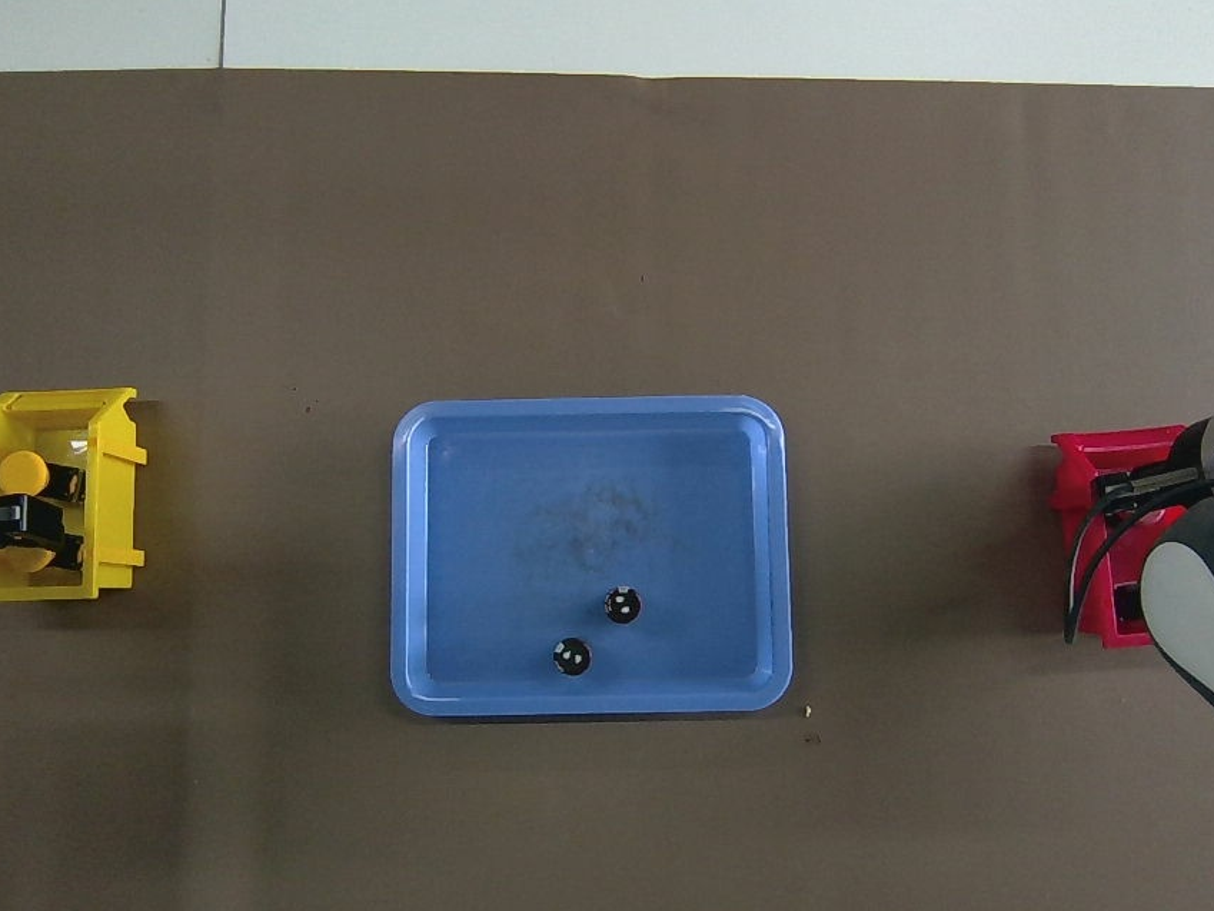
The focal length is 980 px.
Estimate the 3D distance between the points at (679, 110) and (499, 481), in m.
0.377
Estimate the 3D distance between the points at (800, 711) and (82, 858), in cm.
61.2
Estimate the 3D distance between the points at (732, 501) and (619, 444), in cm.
11.0
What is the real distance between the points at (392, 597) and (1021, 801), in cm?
55.7
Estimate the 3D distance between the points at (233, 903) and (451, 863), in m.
0.183
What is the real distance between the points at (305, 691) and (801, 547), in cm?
44.5
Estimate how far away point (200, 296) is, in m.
0.877
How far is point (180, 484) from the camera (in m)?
0.850
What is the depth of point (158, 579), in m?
0.842
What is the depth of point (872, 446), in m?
0.857
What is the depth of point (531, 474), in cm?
85.5
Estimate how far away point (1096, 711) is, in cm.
83.9
